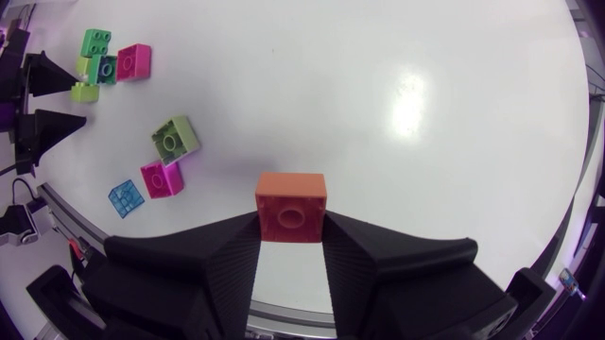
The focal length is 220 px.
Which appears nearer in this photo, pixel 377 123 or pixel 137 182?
pixel 377 123

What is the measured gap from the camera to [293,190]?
9.6 cm

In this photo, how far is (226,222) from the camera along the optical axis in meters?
0.076

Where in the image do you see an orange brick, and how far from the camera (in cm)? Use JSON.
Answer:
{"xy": [291, 208], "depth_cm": 9.3}

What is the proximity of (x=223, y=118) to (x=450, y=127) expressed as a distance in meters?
0.191

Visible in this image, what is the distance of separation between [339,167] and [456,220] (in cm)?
14.4

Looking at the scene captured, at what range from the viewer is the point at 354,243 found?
5.6 cm

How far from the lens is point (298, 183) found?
0.101 meters

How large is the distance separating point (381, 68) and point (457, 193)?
5.42 inches

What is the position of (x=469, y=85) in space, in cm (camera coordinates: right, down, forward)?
(15.5, -6.5, 13.4)

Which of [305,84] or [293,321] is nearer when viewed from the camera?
[305,84]

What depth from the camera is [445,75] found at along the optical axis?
136mm

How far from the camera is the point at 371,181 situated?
167mm

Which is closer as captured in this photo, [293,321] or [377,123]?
[377,123]

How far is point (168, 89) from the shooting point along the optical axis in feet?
0.531

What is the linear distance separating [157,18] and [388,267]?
244 mm

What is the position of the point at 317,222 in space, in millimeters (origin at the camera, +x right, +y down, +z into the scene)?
(11, 29, 96)

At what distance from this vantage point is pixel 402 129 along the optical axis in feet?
0.503
